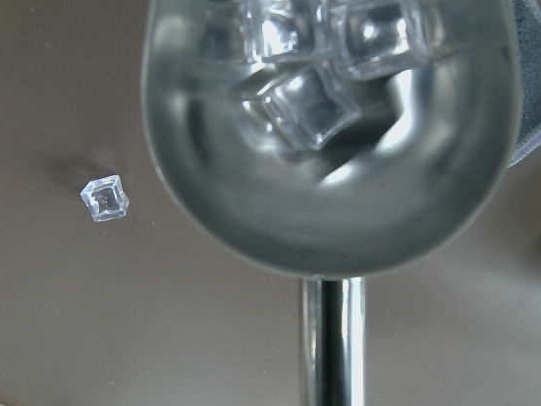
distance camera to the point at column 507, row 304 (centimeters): 40
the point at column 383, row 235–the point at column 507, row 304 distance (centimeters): 36
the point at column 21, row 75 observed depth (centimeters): 28
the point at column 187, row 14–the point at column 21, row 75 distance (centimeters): 21
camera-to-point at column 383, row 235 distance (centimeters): 11
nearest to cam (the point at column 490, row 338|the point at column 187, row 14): point at column 187, row 14
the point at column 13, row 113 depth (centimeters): 29
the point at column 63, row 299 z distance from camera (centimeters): 37
